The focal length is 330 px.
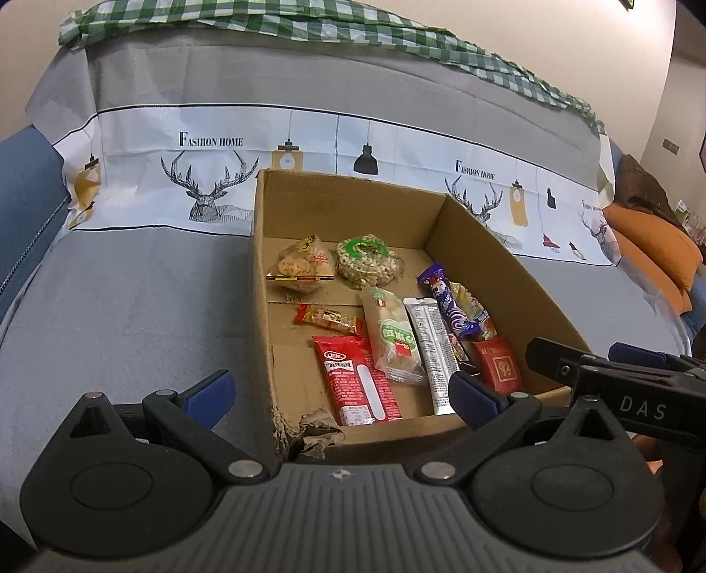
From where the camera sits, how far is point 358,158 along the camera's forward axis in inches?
25.26

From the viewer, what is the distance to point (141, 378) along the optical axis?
0.864 feet

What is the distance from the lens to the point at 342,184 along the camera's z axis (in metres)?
0.42

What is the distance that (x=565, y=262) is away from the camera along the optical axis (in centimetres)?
73.7

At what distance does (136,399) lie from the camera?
246mm

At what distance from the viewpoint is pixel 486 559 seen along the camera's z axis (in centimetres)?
3.5

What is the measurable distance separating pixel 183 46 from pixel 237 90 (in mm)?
151

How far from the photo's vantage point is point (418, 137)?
666mm

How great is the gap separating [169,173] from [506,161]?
2.658 feet

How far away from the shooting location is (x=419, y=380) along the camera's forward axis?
30.0 centimetres

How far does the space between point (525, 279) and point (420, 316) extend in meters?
0.13

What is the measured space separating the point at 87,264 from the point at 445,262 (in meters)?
0.52

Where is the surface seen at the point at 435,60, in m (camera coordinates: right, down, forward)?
(0.209, -0.538, 0.589)

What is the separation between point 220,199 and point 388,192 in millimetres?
310

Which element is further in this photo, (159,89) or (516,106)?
(516,106)

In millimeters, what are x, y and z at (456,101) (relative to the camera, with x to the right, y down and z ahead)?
(268, -464, 653)

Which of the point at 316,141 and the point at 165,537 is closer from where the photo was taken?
the point at 165,537

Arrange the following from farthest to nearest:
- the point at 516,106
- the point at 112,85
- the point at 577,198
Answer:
the point at 577,198, the point at 516,106, the point at 112,85

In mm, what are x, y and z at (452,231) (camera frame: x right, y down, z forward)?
(158, -93, 454)

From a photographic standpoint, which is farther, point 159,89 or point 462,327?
point 159,89

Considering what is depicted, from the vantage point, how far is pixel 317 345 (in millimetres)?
308

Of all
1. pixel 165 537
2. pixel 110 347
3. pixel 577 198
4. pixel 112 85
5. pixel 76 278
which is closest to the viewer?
pixel 165 537

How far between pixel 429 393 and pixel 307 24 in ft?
2.17
